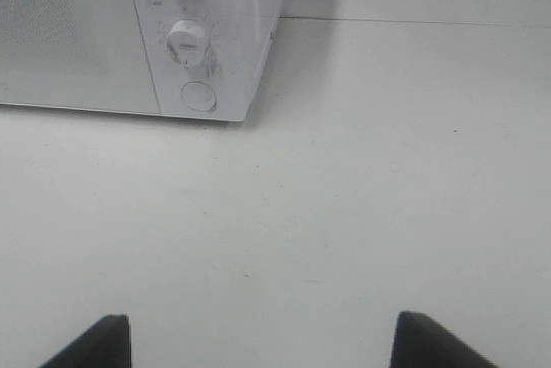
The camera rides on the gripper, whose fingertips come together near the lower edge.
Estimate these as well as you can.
How far forward along the tool axis does the round button @ <198, 95> sit relative to the gripper's fingertips?

42.5 centimetres

State whether the round button @ <198, 95> appears left or right of the gripper.

left

Which way should I jog the tool to line it up with the knob @ <188, 41>, left or right?

left

Question for the scene: gripper goes 20 centimetres ahead in its facing direction — is the knob @ <188, 41> still beyond it?

yes

